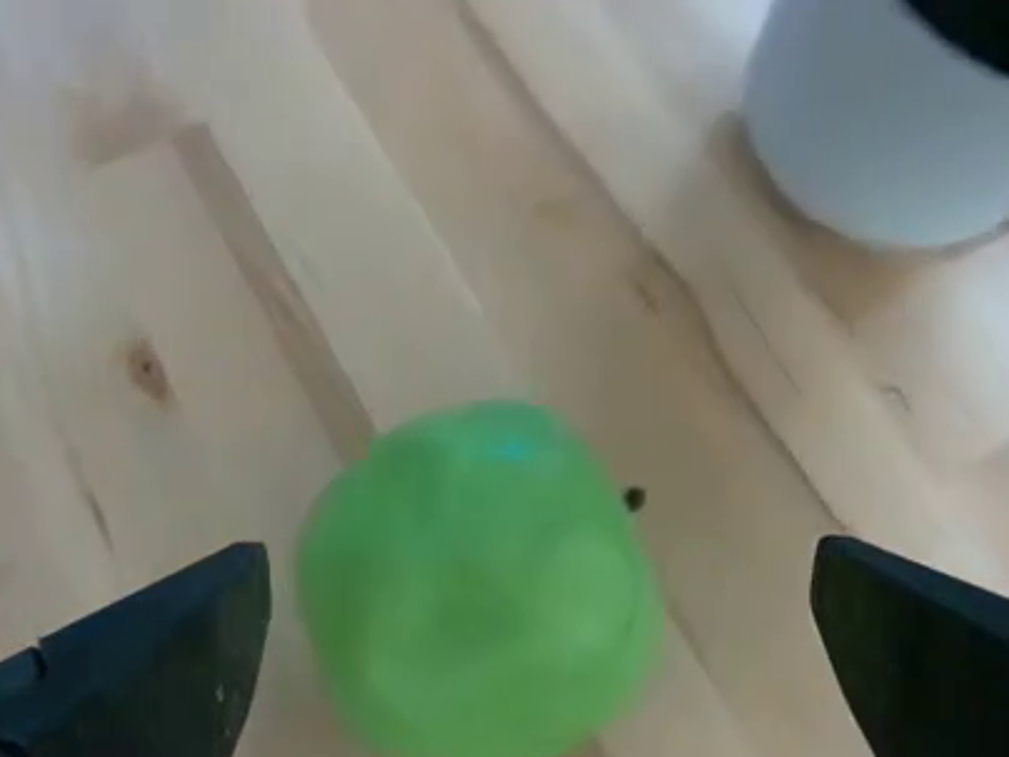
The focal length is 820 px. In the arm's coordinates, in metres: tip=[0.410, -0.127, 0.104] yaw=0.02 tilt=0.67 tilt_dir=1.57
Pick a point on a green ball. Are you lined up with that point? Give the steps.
Green ball: at (480, 598)
Spot straight below the gripper: (542, 612)
Gap right in the image ≈ -0.010 m
Gap up in the image ≈ 0.002 m
Image right, in the arm's axes = (cos(yaw), sin(yaw)) = (cos(0.02), sin(0.02)) = (1.000, 0.020)
Image up, in the arm's axes = (-sin(yaw), cos(yaw)) = (-0.020, 1.000)
Move = gap right × image right + gap up × image up = -0.010 × (1.000, 0.020) + 0.002 × (-0.020, 1.000) = (-0.010, 0.002) m
Goal = tip + move = (0.410, -0.127) + (-0.010, 0.002) = (0.400, -0.125) m
Distance to move = √((-0.010)² + 0.002²) = 0.010 m
Lined up (within 0.02 m)? 0.010 < 0.02, so yes
